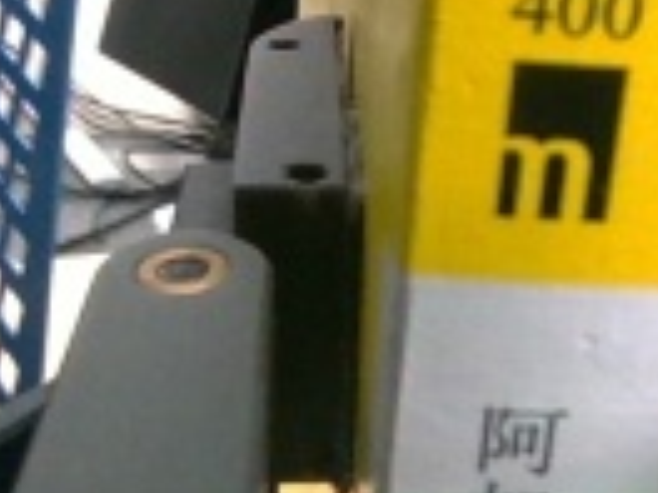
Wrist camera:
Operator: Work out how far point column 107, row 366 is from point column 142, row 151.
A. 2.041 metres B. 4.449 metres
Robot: A. 2.041 metres
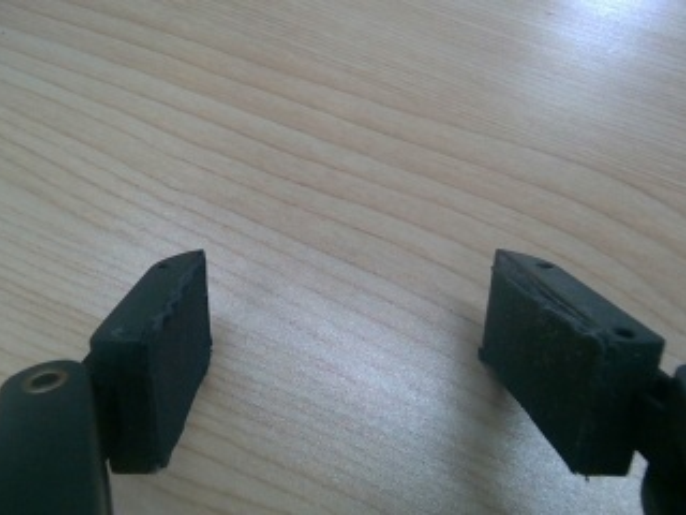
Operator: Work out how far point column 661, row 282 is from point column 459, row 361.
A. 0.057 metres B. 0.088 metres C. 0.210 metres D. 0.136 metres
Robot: A. 0.057 metres
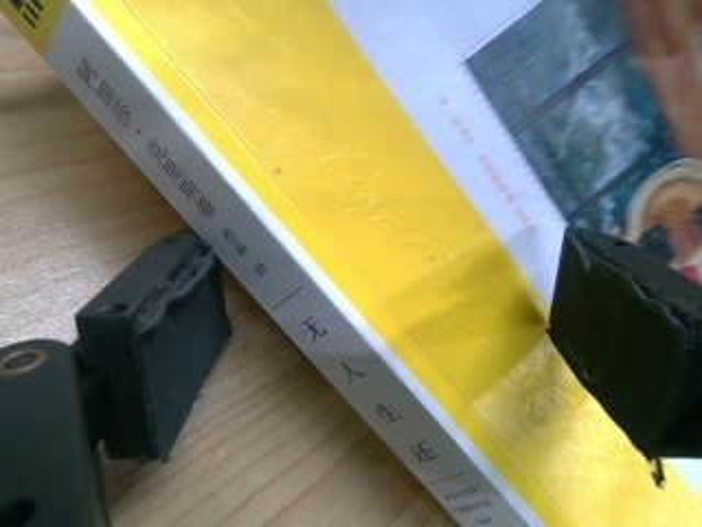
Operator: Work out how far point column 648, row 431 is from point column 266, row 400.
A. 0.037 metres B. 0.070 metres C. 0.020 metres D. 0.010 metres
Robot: B. 0.070 metres
